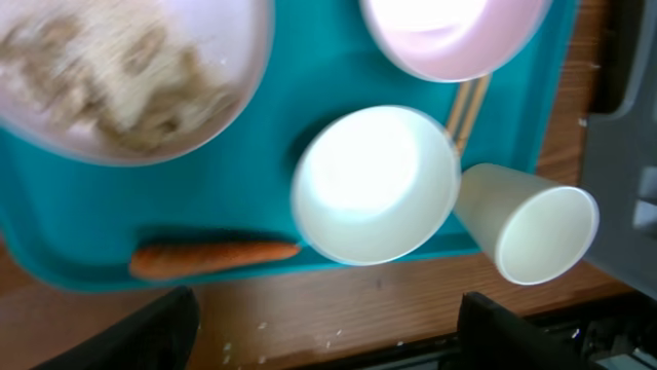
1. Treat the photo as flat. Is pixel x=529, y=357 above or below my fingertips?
below
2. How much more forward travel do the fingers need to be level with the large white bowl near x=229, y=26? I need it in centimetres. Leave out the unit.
16.6
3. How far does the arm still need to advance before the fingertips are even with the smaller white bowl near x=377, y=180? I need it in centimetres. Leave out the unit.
18.0
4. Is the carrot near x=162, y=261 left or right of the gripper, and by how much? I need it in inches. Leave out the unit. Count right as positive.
-4.8
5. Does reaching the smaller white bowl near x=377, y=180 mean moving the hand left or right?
right
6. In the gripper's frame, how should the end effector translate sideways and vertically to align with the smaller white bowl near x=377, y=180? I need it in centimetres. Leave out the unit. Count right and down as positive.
4.0, 4.5
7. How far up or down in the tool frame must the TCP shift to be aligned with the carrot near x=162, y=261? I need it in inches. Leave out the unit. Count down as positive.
3.4
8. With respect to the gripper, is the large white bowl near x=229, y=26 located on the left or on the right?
left
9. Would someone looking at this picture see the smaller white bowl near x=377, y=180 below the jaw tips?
no
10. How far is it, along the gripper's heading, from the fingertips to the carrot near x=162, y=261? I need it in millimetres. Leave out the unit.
125
